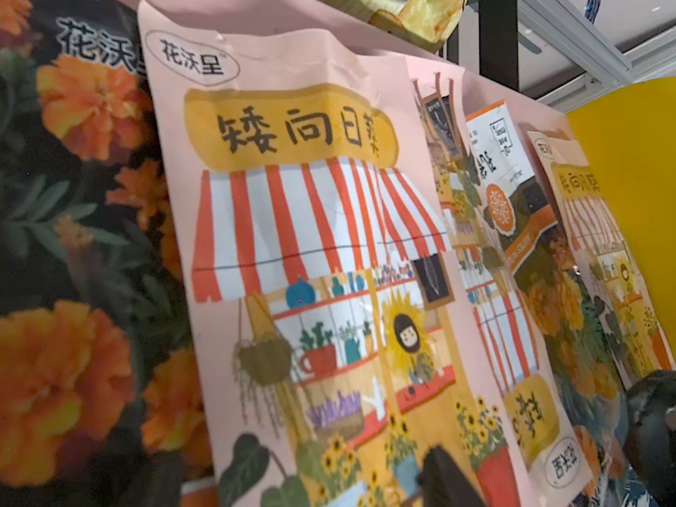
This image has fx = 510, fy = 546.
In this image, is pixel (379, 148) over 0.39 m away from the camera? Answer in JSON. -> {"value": false}
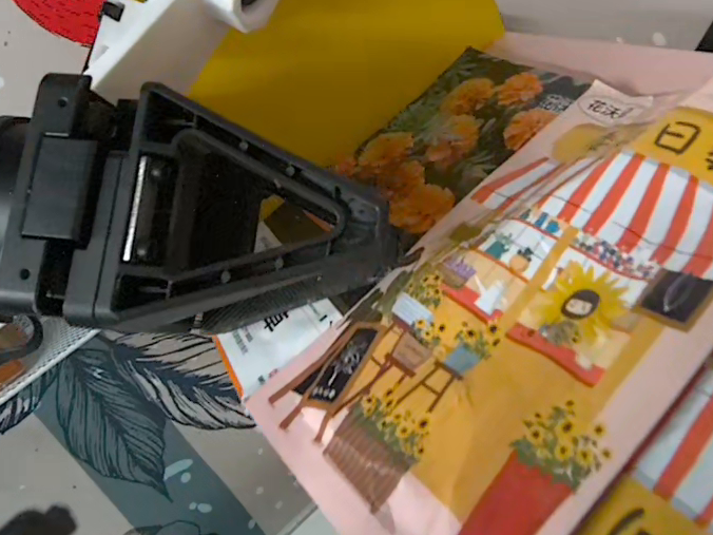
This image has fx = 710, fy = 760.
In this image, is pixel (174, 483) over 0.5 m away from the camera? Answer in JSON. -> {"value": true}
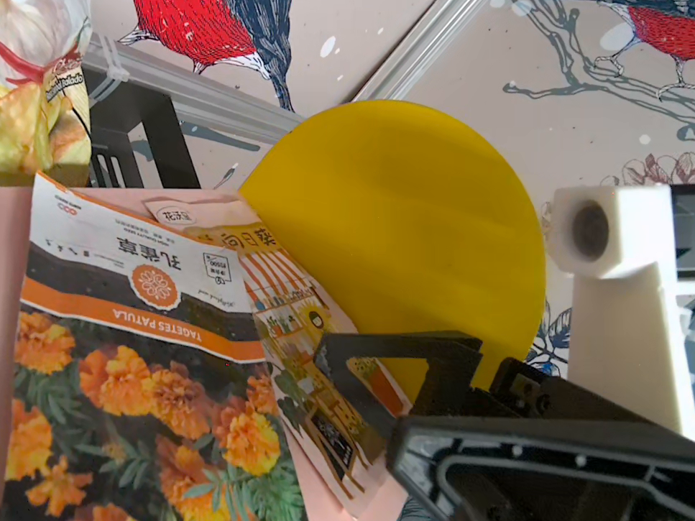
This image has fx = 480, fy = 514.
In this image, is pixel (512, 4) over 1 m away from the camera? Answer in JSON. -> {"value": false}
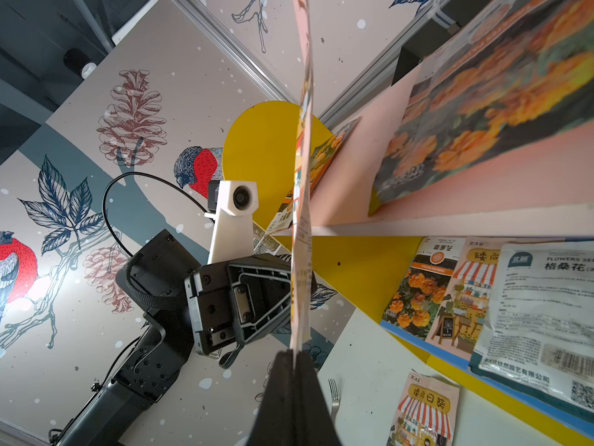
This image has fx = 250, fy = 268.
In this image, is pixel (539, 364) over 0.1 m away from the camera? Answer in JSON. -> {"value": true}
